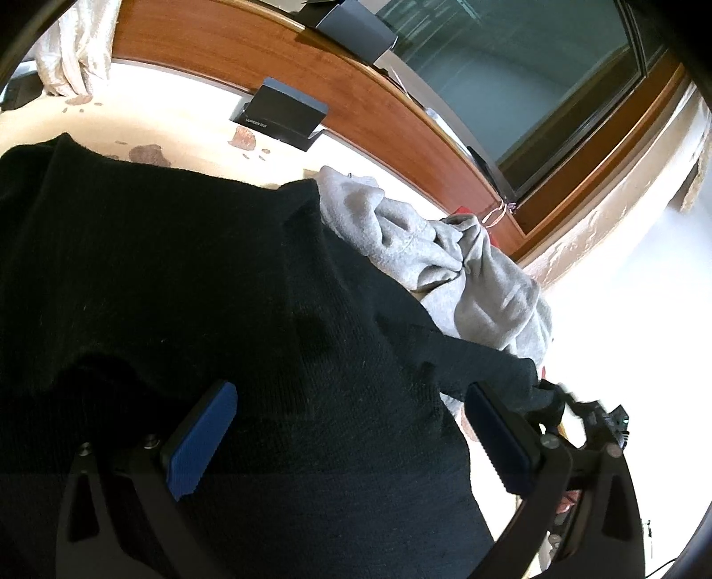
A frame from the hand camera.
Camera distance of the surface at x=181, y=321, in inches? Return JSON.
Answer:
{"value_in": 4.3}
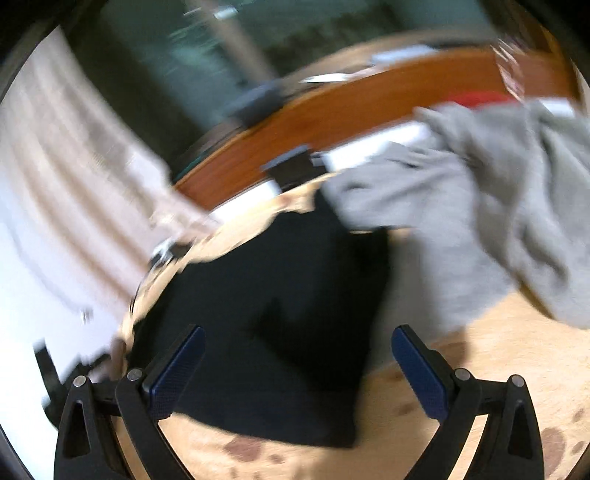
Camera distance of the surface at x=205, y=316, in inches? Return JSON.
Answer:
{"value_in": 10.3}
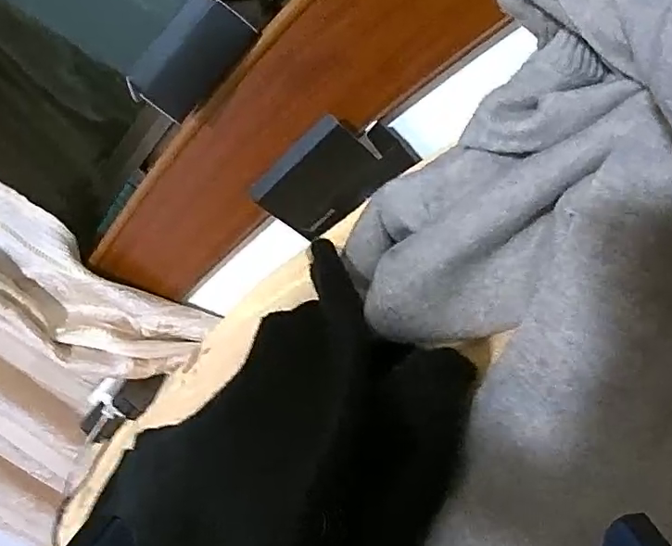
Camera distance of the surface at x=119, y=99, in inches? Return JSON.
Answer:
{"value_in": 33.3}
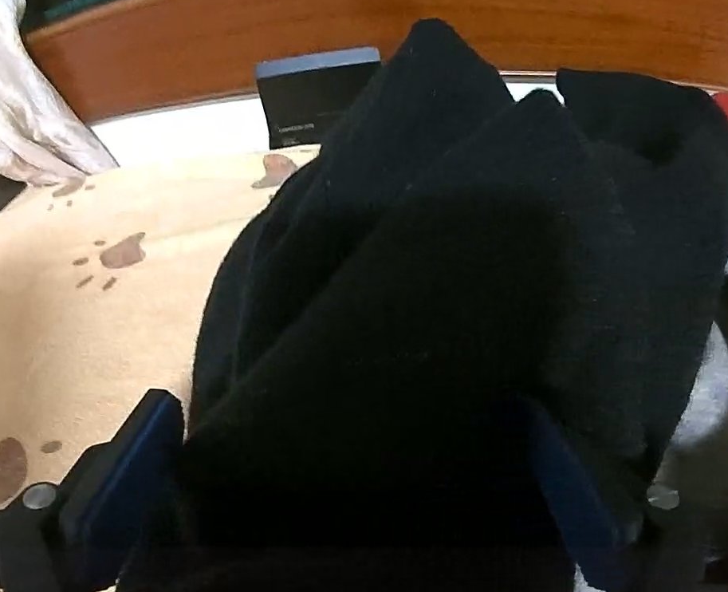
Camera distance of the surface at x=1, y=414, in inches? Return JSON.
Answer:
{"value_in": 8.7}
